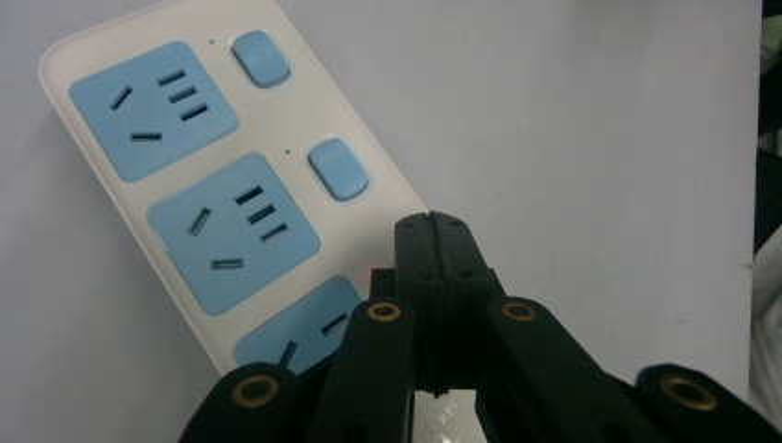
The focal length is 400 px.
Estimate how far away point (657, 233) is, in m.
0.166
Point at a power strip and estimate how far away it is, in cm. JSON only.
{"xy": [262, 194], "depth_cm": 11.1}
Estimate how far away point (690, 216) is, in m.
0.171
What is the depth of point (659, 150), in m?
0.178
